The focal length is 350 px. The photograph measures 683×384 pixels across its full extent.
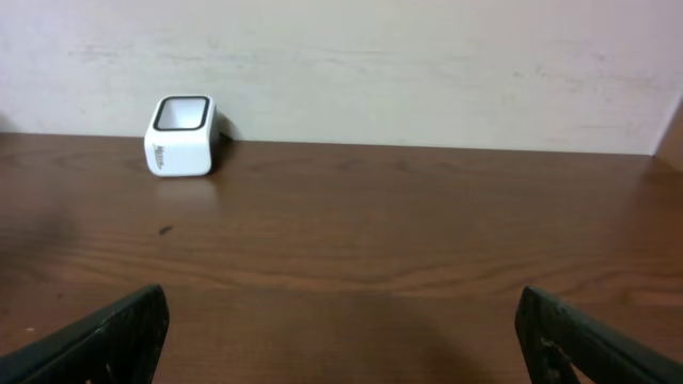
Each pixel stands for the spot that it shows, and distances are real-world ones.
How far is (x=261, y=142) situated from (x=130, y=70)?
0.240 m

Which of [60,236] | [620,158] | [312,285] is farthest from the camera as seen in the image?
[620,158]

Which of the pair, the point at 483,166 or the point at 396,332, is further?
the point at 483,166

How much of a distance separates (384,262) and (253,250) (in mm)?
137

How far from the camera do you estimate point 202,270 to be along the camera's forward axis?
0.338 meters

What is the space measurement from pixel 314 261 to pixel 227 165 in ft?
0.831

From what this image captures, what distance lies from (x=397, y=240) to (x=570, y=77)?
41.5cm

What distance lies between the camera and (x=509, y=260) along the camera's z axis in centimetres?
35.9

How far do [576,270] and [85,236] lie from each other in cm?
52.2

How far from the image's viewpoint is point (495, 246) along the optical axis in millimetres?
379

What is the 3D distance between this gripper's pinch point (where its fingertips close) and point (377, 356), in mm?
195

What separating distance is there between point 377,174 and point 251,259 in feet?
0.790

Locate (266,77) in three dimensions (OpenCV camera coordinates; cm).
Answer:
(-11.7, -18.4, 56.2)

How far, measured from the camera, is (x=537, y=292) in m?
0.087

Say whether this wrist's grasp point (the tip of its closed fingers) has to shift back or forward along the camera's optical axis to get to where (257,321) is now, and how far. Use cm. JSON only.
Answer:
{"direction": "forward", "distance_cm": 19.3}

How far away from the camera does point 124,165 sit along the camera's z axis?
1.716 ft

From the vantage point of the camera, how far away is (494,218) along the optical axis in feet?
1.397

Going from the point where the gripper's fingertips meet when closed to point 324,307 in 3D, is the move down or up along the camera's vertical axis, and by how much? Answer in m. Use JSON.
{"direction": "down", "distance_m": 0.068}

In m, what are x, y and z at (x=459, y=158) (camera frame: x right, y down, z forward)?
(0.201, -0.054, 0.575)

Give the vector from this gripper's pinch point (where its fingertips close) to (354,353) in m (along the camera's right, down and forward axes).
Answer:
(0.013, 0.091, 0.170)

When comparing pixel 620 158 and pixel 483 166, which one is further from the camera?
pixel 620 158

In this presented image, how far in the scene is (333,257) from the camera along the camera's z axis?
35.7 cm

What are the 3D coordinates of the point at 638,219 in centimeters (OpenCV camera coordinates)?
(37.9, 3.6, 43.2)

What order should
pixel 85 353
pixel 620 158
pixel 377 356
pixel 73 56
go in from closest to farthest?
1. pixel 85 353
2. pixel 377 356
3. pixel 73 56
4. pixel 620 158

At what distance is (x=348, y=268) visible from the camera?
0.345 m

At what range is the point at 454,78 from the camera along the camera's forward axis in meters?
0.552

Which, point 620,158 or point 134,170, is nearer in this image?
point 134,170
